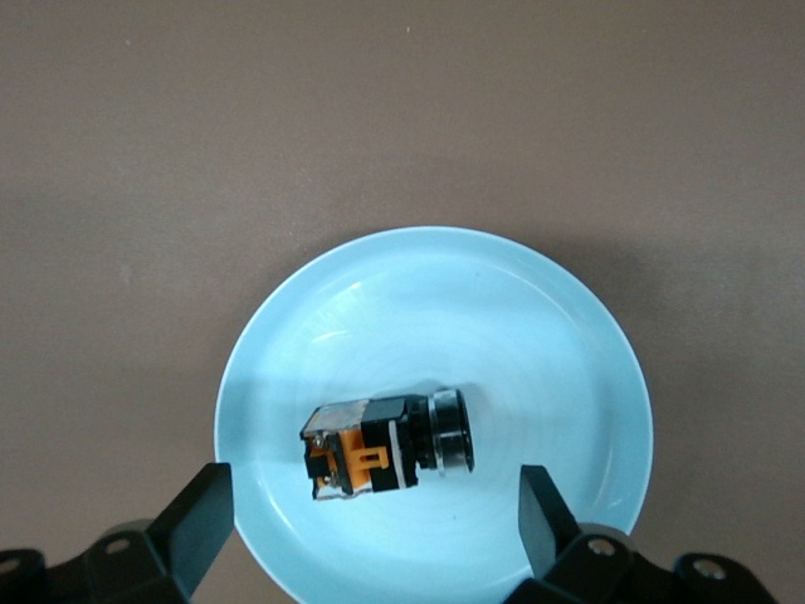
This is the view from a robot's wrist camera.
### In the photo, does the light blue plate at column 440, row 316 need to be moved right or left to come in line with the stationary gripper?
left

### Is the light blue plate at column 440, row 316 located up or down from the orange switch at column 384, row 446, as seen in the picture?
up

### Suppose the gripper extends 4.2 in forward. Do the fingertips end up short of the point level with the light blue plate at column 440, row 316?
nope

